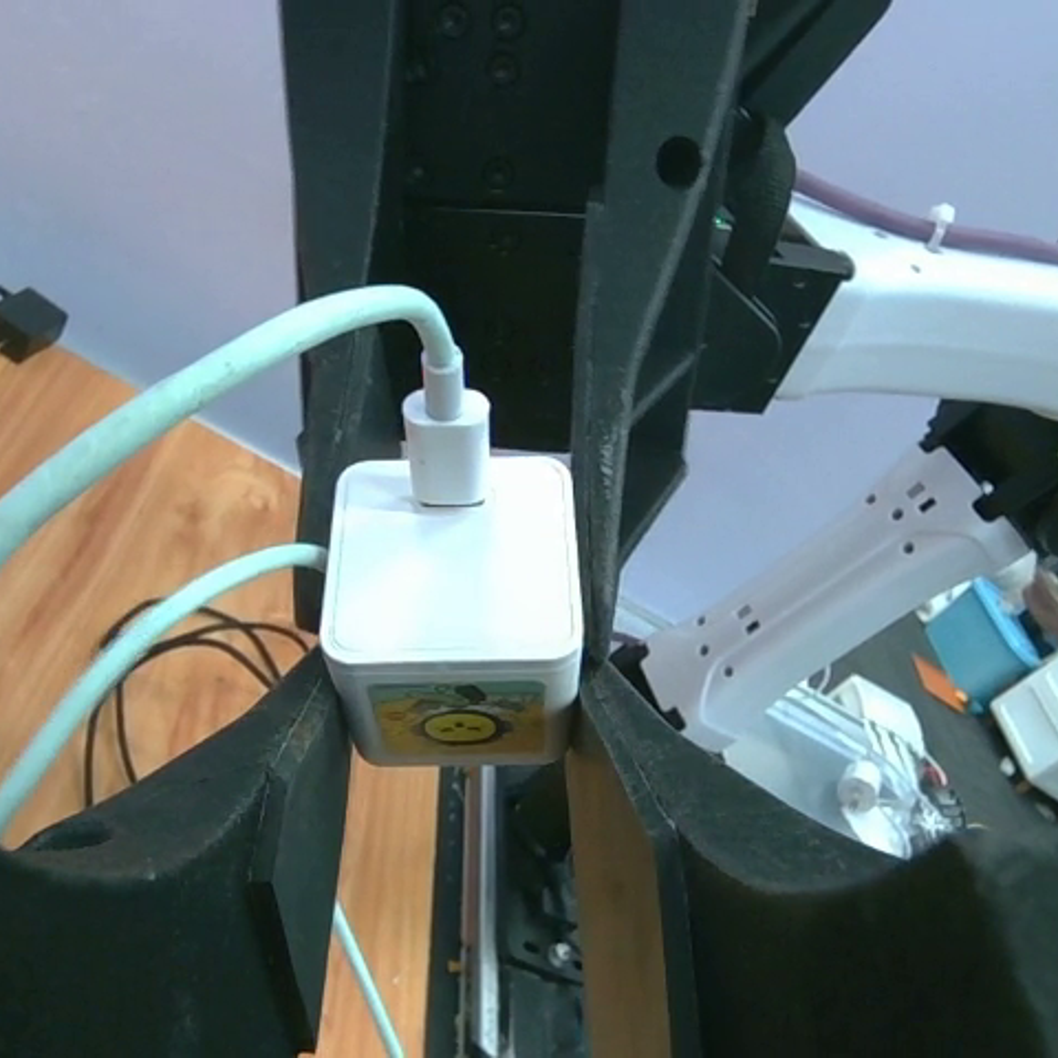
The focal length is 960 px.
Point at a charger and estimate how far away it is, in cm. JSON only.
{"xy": [455, 556], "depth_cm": 11.9}
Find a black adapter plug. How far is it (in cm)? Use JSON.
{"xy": [20, 325], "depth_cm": 63.1}
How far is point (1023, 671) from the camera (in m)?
3.52
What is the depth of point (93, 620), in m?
0.53
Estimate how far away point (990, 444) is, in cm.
44.2
